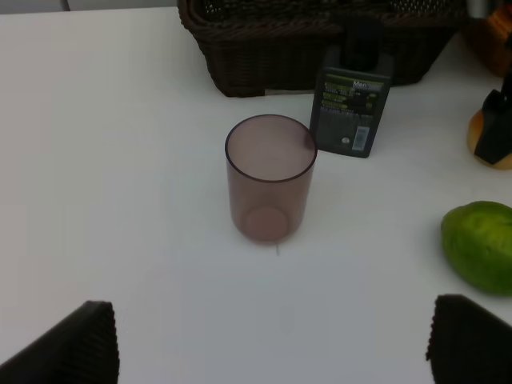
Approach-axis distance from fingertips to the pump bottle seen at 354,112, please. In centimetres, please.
32.9 centimetres
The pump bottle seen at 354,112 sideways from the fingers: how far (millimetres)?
83 millimetres to the right
